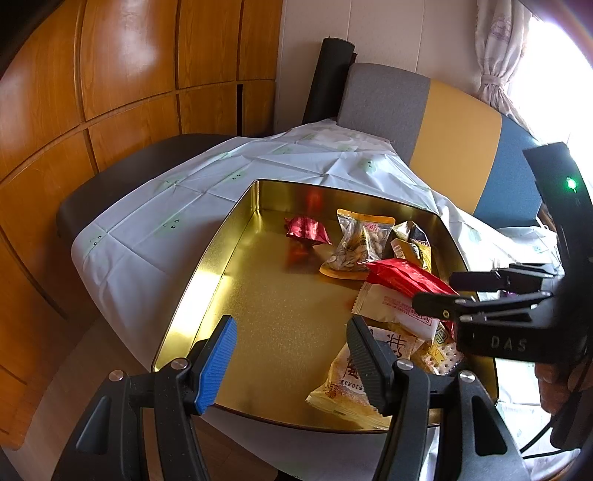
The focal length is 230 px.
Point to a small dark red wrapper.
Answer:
(305, 229)

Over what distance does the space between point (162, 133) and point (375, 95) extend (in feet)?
2.933

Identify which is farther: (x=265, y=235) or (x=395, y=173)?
(x=395, y=173)

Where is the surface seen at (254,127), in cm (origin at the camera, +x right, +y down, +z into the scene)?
(-21.2, -76.0, 115.9)

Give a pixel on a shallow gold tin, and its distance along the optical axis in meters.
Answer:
(222,266), 0.243 meters

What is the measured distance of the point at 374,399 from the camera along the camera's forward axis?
0.220 feet

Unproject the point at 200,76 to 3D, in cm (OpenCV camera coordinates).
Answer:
(-37.1, -74.2, 65.4)

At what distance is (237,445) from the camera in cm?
13.5

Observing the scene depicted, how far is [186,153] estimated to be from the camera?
1.700ft

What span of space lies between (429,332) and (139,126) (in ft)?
2.971

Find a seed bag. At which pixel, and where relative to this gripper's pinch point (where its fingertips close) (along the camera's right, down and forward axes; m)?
(354, 244), offset (0.072, -0.050, 0.125)

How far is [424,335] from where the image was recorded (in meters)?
0.163

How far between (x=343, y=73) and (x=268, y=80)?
18.68 inches

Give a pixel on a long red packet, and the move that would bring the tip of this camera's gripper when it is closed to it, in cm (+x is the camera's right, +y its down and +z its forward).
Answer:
(403,276), offset (10.1, -1.9, 5.7)

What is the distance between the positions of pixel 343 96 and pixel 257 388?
3.683 ft

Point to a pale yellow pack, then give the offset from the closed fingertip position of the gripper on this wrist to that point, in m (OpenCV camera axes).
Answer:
(341, 388), offset (0.037, 0.062, 0.017)

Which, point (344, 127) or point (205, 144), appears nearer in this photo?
point (205, 144)

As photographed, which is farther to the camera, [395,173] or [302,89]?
[302,89]

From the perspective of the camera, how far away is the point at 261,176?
0.413 meters

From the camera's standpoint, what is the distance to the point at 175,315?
15.0cm

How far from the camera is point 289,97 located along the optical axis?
3.820 ft

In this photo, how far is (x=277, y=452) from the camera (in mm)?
129
